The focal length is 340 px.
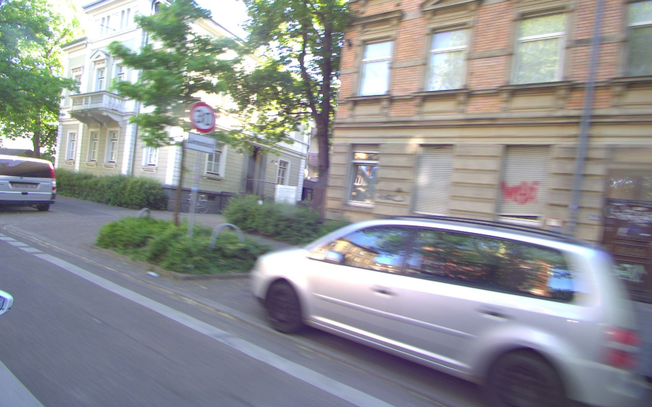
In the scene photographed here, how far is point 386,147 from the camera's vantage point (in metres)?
10.9

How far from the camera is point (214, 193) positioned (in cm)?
1901

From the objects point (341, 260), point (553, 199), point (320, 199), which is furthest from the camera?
point (320, 199)

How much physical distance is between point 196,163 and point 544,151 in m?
15.6

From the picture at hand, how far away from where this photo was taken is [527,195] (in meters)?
9.02

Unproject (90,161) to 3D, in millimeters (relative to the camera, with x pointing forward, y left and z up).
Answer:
(21123, 14924, 3110)

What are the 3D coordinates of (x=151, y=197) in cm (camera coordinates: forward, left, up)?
(1587, 832, 70)

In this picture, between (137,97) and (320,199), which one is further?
(320,199)

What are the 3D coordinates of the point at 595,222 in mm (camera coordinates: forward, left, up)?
(8034, -6417, -229)

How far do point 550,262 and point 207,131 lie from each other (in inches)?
233

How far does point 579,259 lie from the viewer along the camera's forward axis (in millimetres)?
2813

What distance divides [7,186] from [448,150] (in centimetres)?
1404

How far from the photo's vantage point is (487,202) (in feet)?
30.5

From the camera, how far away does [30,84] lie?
15371 mm

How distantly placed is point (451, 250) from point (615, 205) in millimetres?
6851

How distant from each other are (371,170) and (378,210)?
5.66 ft

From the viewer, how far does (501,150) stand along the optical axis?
30.1ft

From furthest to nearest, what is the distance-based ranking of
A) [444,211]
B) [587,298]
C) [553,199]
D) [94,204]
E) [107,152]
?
[107,152]
[94,204]
[444,211]
[553,199]
[587,298]

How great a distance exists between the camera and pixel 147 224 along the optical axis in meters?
8.17

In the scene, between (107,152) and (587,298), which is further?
(107,152)

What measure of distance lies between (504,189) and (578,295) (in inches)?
280

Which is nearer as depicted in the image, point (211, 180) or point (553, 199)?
point (553, 199)

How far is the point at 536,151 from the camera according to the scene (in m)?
8.96
